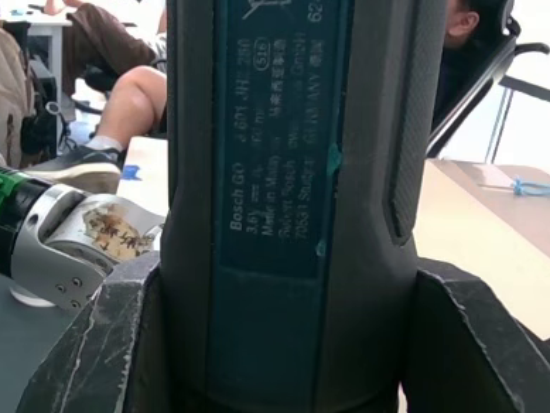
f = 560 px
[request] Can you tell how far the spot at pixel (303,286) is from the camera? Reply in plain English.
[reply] Maybe 0.070 m.
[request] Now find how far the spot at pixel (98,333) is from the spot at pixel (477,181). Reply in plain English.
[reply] It comes to 0.699 m.
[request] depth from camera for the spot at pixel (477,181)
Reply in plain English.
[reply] 0.707 m from the camera.
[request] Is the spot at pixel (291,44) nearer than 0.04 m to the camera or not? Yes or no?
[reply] No
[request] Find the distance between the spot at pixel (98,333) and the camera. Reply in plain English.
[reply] It's roughly 0.065 m from the lens.
